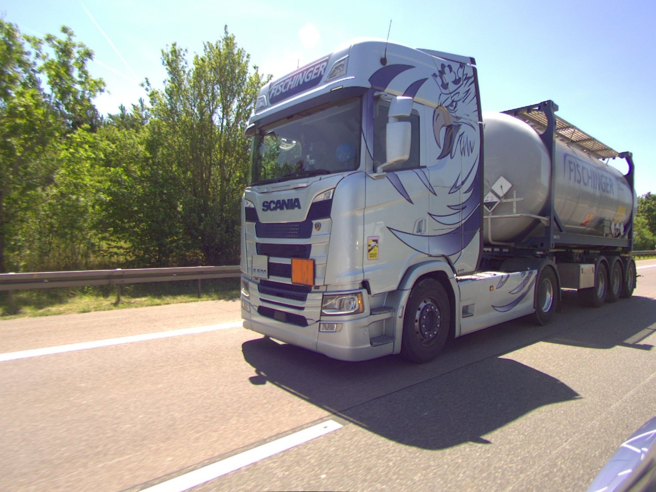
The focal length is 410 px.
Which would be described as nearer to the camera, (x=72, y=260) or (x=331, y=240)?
(x=331, y=240)

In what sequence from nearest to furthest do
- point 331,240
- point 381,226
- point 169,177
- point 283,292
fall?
point 381,226 < point 331,240 < point 283,292 < point 169,177

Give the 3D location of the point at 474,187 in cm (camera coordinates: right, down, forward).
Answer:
(203, -78, 576)

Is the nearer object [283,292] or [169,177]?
[283,292]

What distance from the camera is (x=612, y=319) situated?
26.1 feet

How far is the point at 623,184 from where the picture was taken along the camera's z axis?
10782mm

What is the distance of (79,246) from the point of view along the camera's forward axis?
12993mm

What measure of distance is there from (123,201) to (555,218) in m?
11.3

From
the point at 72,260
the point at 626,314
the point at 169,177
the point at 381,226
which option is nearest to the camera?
the point at 381,226

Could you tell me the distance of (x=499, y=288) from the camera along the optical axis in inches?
244

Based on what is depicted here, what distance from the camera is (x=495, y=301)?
6108mm

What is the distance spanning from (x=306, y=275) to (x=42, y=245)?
9889 mm

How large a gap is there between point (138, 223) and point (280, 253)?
30.2 feet

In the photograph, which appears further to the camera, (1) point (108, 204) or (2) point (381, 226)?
(1) point (108, 204)

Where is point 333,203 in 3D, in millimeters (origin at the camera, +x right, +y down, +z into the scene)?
(60, -500, 4926)

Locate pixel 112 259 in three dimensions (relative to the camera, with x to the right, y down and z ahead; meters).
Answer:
(-7.29, 0.44, 13.45)

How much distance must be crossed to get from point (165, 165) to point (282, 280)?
11710 mm

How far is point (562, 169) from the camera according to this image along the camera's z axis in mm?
7811

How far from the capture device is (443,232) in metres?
5.27

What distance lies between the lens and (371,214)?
179 inches

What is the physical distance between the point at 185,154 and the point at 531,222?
1047cm

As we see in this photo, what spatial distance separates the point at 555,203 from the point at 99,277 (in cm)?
930

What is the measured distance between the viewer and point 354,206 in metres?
4.72
